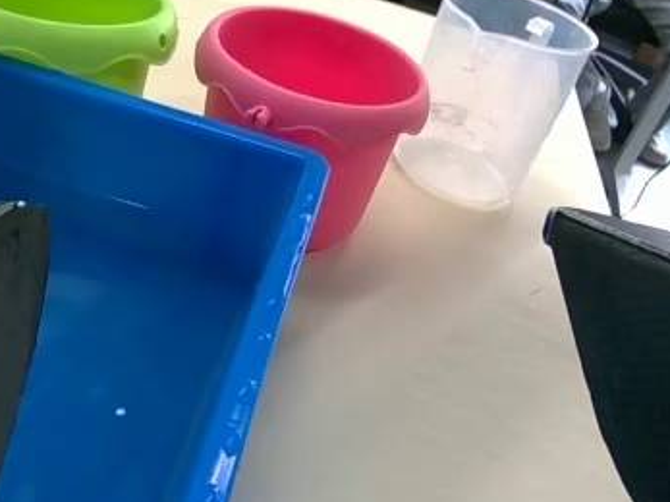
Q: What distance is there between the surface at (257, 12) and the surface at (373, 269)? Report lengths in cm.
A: 14.2 centimetres
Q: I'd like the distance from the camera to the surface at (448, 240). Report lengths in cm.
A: 42.2 centimetres
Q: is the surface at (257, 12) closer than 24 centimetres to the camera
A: nope
